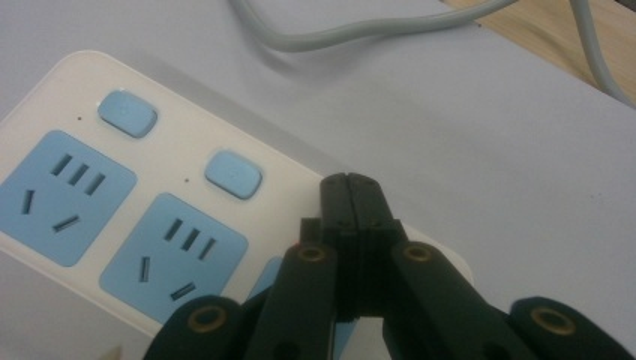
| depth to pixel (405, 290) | 2.5 inches |
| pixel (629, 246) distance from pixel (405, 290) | 6.4 inches |
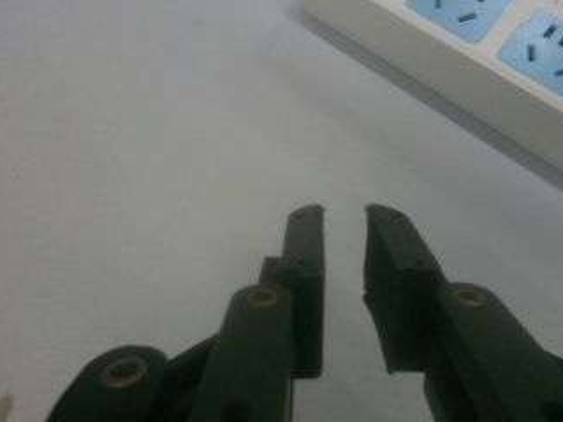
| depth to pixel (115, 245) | 6.2 inches |
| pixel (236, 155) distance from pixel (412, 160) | 3.0 inches |
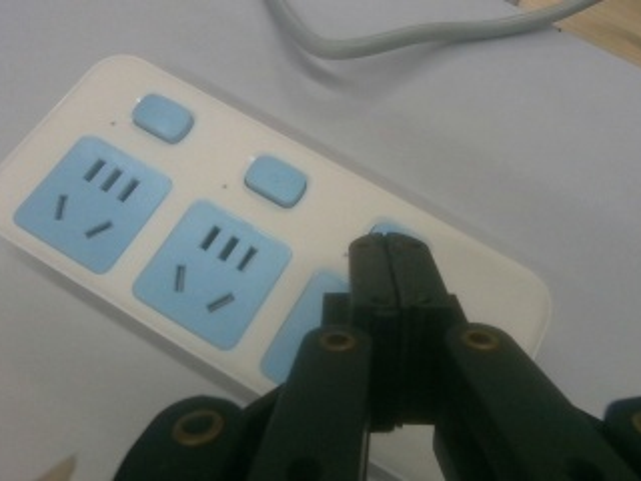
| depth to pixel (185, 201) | 5.2 inches |
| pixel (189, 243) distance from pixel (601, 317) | 5.8 inches |
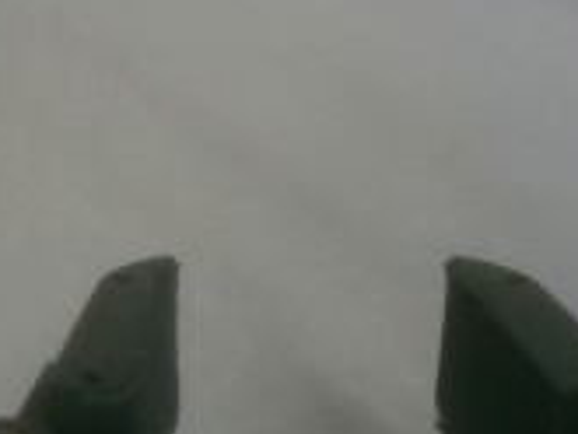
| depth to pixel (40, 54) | 7.0 inches |
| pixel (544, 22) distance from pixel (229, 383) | 4.5 inches |
